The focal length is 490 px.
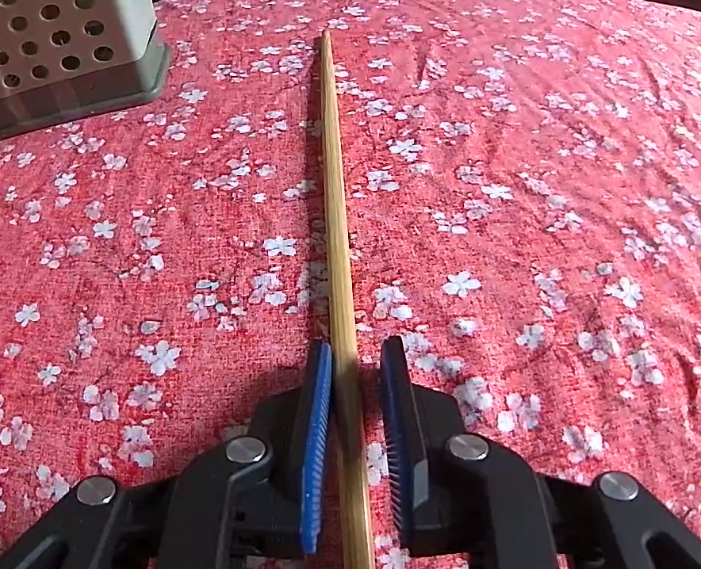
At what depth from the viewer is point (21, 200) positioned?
0.18 meters

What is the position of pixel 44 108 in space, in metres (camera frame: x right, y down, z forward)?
(-0.157, -0.085, 0.203)

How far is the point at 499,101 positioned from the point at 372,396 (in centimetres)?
14.9

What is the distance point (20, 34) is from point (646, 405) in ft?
0.93

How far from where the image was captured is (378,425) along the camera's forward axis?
0.12 m

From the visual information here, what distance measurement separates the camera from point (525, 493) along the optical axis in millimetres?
69

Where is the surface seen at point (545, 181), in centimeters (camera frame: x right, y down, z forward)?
(7.5, -3.8, 17.4)

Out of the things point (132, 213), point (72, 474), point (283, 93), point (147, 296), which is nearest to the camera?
point (72, 474)

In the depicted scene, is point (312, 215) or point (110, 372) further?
point (312, 215)

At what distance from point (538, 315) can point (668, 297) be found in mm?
50

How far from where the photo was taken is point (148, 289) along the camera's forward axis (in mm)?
151

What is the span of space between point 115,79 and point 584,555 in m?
0.25

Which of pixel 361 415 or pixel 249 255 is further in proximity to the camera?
pixel 249 255

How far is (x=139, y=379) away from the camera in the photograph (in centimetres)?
13.3

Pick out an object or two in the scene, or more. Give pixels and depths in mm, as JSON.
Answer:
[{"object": "table", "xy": [674, 195], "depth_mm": 167}]

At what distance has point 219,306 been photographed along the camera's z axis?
147 mm

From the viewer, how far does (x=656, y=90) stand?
214 millimetres

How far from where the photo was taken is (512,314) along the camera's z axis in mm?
141
